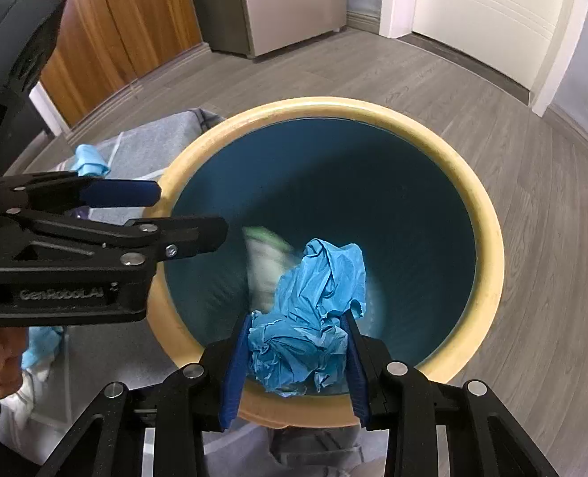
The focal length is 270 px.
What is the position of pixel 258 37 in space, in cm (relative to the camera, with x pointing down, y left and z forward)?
(-68.9, 12.3, 74.9)

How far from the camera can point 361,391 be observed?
7.2cm

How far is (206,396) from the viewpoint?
6.5 centimetres

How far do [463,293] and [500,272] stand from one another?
0.031 meters

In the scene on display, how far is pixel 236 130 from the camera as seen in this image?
227 mm

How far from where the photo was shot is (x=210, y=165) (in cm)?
22.5

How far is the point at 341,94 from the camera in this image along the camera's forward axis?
2.258 ft

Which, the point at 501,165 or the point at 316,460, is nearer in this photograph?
the point at 316,460

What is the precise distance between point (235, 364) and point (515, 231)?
613 mm

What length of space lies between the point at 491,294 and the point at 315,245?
0.378ft

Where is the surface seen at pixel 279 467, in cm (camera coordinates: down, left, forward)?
(23.3, 1.6, 20.7)

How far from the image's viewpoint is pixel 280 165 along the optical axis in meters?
0.279

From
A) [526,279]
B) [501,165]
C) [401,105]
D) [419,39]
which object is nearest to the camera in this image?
[526,279]

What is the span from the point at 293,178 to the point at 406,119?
0.448ft

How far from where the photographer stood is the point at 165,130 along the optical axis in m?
0.285

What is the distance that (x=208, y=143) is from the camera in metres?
0.217

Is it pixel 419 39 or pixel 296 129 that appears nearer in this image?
pixel 296 129
